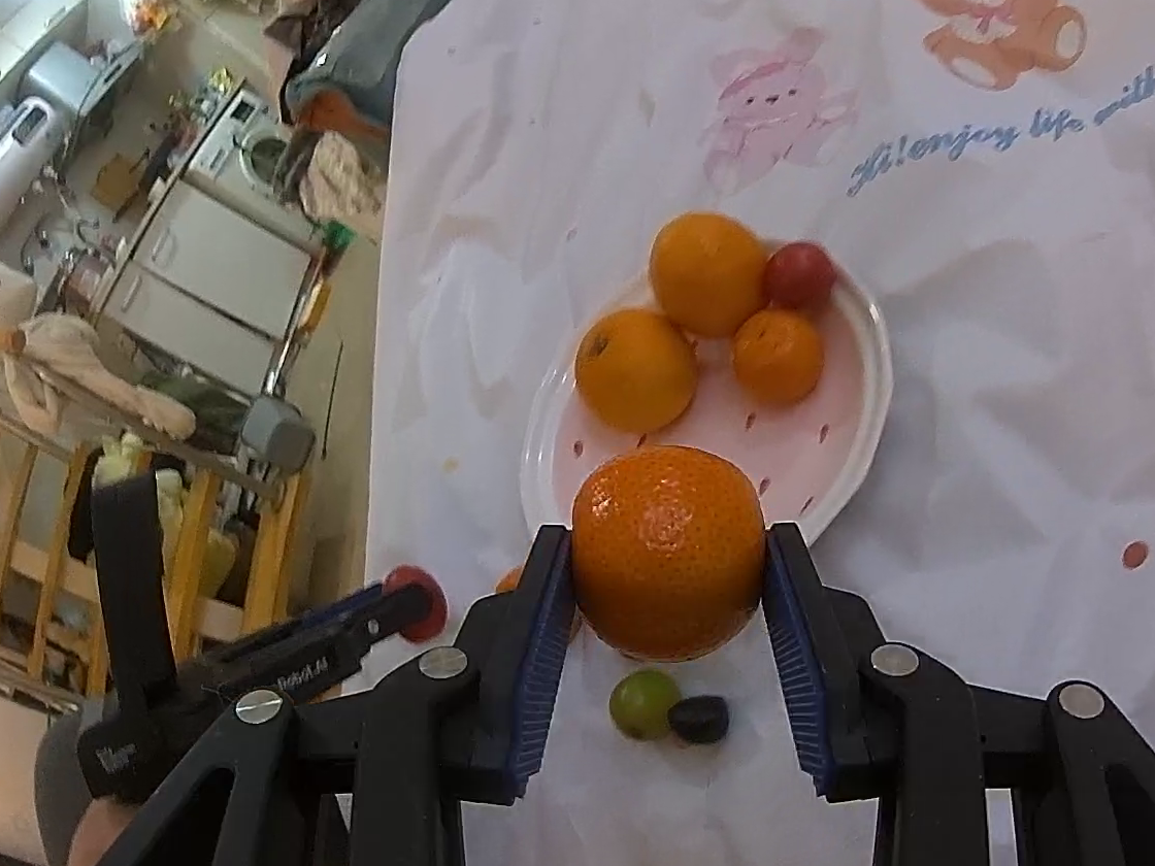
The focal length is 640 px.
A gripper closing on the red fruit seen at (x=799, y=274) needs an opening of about 33 mm.
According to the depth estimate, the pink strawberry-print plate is 274 mm from the camera.
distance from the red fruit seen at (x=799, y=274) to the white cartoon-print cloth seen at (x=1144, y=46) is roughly 233 mm
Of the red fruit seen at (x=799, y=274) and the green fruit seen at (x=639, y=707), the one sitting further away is the red fruit.
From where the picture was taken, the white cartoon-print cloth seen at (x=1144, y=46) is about 227 mm away.
